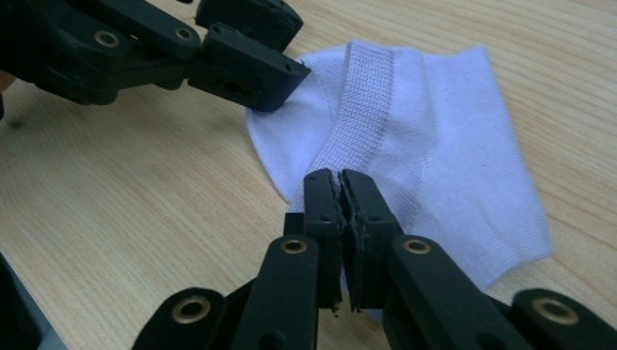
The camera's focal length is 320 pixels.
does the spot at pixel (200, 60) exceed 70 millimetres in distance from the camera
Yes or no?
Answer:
Yes
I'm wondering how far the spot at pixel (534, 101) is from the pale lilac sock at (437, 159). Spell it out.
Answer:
Sixty-six millimetres
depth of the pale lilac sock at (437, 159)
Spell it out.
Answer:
Ninety-three millimetres
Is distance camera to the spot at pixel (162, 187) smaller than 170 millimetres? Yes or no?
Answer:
Yes
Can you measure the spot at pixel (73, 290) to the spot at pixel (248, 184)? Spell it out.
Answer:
Seventy-five millimetres
